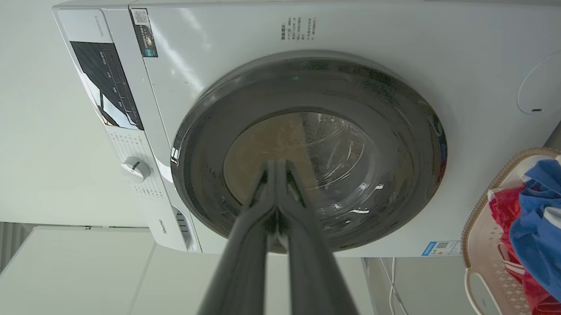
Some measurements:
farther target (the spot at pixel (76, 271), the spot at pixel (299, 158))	the spot at pixel (76, 271)
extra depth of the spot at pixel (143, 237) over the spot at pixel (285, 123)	982 mm
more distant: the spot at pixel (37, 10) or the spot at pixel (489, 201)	the spot at pixel (37, 10)
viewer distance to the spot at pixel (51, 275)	1284 mm
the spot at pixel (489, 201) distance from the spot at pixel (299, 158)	353 mm
